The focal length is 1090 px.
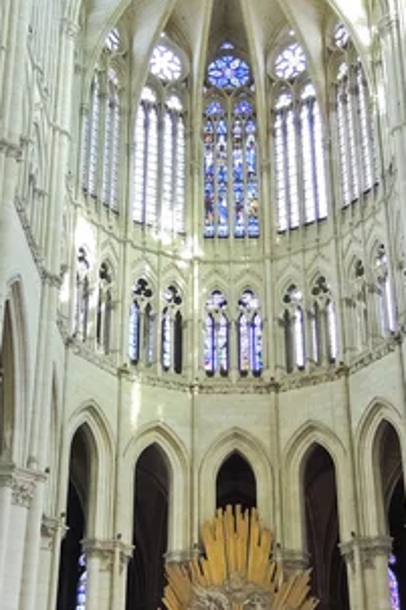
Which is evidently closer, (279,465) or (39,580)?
(39,580)

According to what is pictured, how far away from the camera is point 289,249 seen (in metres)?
30.0

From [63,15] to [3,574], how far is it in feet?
45.7

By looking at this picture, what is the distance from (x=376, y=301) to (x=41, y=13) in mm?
10527

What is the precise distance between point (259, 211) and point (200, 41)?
5542 millimetres

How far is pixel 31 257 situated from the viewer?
22.1 meters

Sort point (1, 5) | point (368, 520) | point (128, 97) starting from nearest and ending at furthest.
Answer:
point (1, 5) < point (368, 520) < point (128, 97)

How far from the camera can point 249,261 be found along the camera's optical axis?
3024 cm

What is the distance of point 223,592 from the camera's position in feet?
81.0

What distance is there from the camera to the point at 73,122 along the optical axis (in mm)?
28665

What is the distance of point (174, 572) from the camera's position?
83.5ft

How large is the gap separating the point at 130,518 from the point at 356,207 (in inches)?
393

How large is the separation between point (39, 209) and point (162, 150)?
8718 millimetres

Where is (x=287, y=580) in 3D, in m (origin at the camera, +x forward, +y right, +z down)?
(25.50, 2.00, 6.49)

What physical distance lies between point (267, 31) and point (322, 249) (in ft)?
25.1

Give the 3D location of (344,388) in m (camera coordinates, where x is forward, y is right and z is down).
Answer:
(27.14, 3.53, 2.09)

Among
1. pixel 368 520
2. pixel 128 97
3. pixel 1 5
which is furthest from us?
pixel 128 97

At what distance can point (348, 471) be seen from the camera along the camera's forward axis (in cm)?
2635

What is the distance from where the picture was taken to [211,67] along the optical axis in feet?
109

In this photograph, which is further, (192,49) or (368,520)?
(192,49)

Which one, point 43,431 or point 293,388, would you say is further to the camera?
point 293,388

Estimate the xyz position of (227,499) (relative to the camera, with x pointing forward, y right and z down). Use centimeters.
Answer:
(3284, 73, 589)

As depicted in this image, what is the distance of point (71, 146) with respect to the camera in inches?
1103
